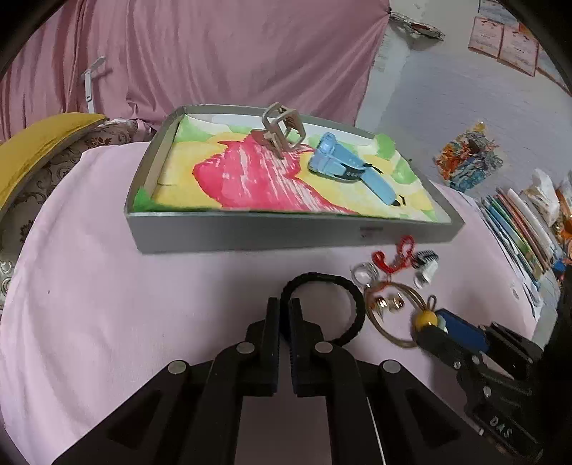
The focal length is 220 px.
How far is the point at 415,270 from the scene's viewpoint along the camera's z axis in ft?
0.598

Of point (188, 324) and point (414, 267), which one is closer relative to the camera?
point (188, 324)

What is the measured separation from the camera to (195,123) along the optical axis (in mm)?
252

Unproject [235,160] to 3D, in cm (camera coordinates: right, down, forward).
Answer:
(-5.1, -9.5, 21.8)

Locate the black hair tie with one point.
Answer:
[351,297]

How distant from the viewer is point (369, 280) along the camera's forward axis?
0.159m

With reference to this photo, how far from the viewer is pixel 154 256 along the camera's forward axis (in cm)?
12.7

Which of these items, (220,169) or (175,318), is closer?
(175,318)

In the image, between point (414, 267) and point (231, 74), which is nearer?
point (414, 267)

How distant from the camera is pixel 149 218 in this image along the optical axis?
0.102 meters

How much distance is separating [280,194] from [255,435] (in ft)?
0.597

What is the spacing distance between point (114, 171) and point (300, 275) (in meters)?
0.218

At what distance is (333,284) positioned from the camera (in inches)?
5.85

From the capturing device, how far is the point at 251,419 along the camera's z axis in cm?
8.4

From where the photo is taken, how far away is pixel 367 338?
12.7 centimetres

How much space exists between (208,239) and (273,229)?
4.0 centimetres

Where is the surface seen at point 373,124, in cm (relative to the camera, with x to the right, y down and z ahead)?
(58.2, -81.2, 117.4)

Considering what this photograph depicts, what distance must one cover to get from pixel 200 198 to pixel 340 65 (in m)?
1.213
